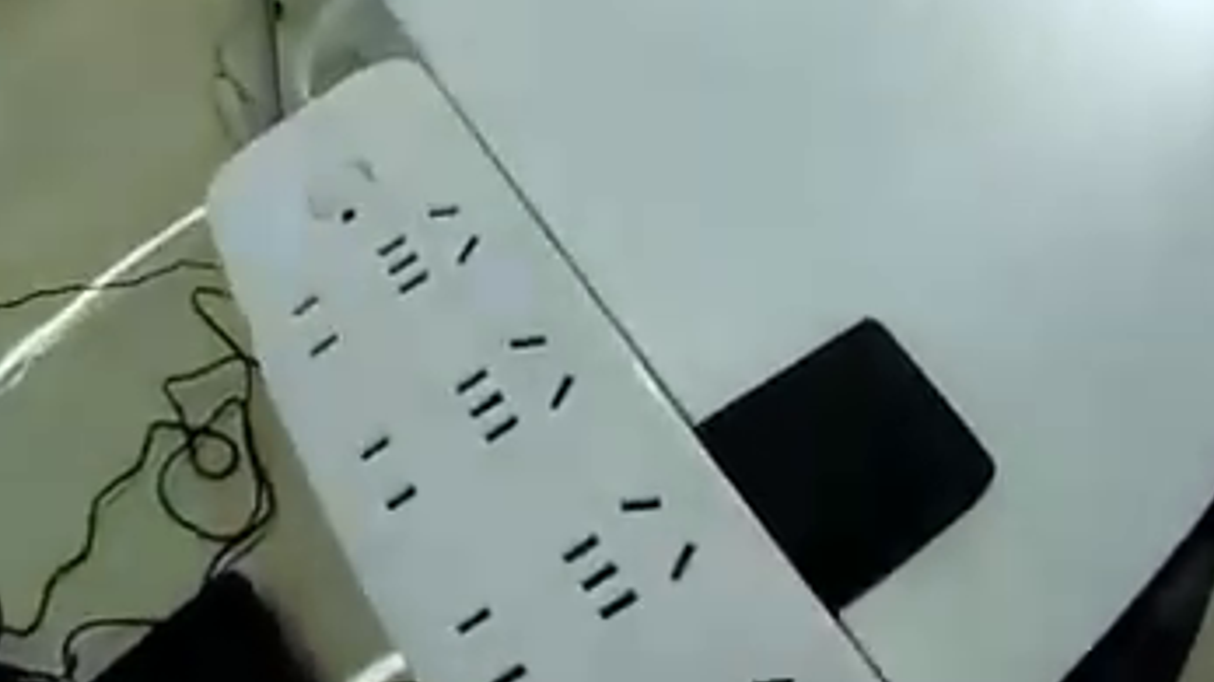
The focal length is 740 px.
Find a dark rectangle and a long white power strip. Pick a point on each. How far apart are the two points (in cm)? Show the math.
Dark rectangle: pixel (858, 463), depth ~ 16.0 cm
Long white power strip: pixel (593, 610), depth ~ 13.3 cm
Difference in the image plane ~ 6.1 cm
Depth difference = 16.0 - 13.3 = 2.7 cm
Straight-line distance = sqrt(difference in the image plane**2 + depth difference**2) = sqrt(6.1**2 + 2.7**2) = 6.7 cm
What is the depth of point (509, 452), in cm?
14.2
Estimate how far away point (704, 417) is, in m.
0.16
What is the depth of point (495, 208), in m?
0.16
